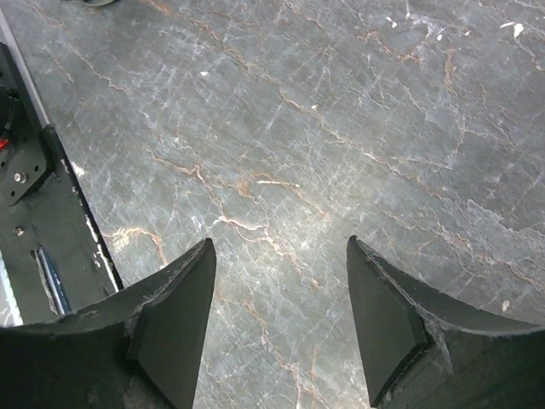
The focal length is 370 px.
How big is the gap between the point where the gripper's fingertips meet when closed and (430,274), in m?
0.111

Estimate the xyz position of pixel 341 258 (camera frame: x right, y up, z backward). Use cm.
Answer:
(4.5, -3.5, -23.5)

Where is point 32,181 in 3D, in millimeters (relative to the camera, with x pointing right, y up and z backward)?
(-234, 22, -365)

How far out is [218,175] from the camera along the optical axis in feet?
0.935

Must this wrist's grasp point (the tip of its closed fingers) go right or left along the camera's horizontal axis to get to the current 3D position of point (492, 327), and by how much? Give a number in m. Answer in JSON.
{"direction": "right", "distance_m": 0.034}

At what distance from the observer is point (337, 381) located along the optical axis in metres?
0.225

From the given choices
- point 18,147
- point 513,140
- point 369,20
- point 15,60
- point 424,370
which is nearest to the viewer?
point 424,370

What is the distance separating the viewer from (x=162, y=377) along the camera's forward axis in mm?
84

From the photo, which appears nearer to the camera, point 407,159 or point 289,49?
point 407,159

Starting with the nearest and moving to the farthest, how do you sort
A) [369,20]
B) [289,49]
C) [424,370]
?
[424,370], [369,20], [289,49]

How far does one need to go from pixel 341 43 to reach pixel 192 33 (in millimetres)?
136

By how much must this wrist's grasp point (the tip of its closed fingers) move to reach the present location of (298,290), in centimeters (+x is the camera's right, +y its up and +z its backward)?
(1.4, -4.0, -9.5)

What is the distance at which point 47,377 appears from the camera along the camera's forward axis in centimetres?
5.0

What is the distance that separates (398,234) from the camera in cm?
22.2

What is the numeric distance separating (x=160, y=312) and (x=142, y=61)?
1.026 feet

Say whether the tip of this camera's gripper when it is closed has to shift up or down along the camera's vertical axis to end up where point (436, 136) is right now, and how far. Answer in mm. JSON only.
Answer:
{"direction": "up", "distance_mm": 58}

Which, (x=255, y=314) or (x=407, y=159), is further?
(x=255, y=314)

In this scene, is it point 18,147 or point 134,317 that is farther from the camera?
point 18,147

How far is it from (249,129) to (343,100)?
74mm

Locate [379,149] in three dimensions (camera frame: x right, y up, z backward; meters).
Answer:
(0.069, 0.035, -0.234)

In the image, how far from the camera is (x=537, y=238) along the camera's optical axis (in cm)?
19.1

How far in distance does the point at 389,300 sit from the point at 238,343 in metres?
0.193

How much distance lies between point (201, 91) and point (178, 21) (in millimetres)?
76

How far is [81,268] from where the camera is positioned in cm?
33.3

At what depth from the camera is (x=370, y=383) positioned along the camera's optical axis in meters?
0.109

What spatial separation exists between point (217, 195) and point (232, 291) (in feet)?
0.239

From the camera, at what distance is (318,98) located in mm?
258
